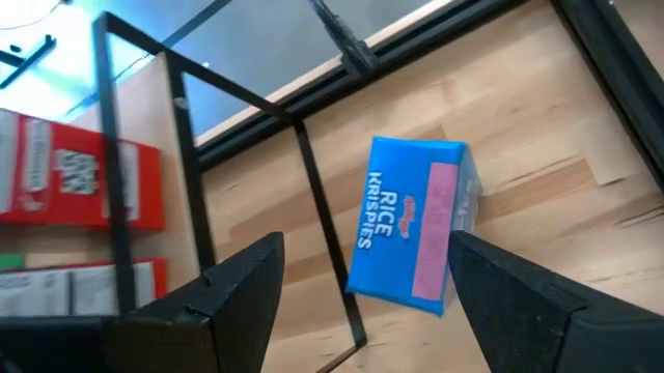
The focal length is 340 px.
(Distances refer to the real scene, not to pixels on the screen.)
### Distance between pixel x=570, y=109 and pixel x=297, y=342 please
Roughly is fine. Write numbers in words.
Twenty-eight centimetres.

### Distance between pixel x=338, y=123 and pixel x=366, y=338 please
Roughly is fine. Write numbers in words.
Eighteen centimetres.

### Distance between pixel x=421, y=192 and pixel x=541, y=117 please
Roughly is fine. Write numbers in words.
Fifteen centimetres.

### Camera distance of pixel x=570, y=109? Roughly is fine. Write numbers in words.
Twenty-three centimetres.

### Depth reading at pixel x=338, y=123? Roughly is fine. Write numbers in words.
Thirty centimetres.

